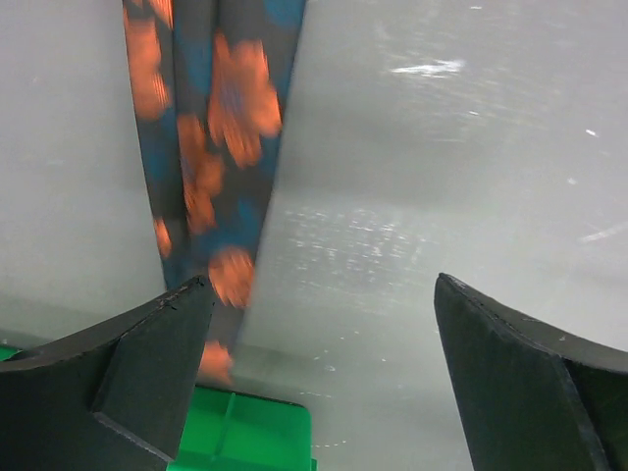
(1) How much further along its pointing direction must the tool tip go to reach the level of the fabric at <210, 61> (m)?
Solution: approx. 0.068 metres
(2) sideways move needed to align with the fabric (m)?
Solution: 0.045 metres to the left
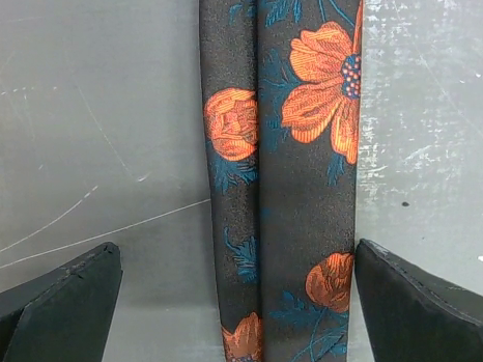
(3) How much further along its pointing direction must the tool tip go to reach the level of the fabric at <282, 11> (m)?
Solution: approx. 0.039 metres
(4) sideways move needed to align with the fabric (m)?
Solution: 0.013 metres to the right
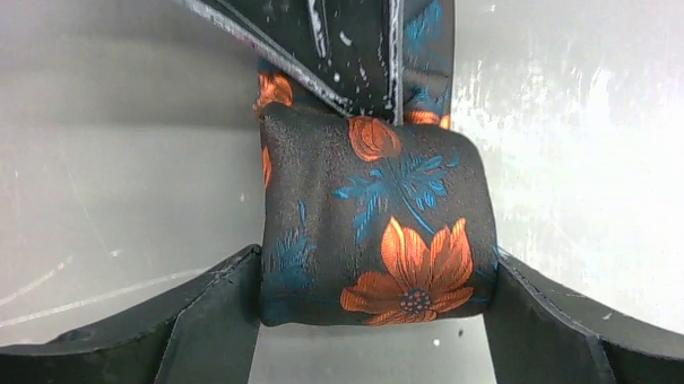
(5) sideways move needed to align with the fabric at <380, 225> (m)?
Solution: 0.003 metres to the right
